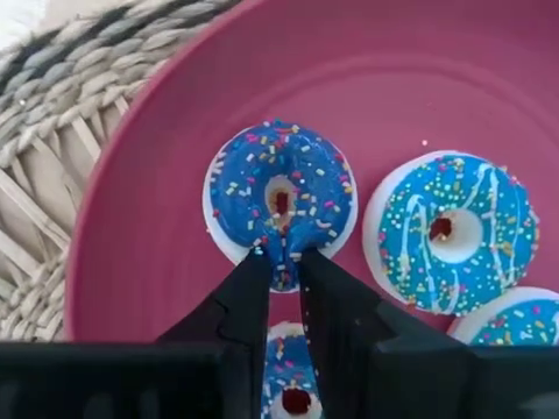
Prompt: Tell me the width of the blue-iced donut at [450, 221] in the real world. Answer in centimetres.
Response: 4.8 centimetres

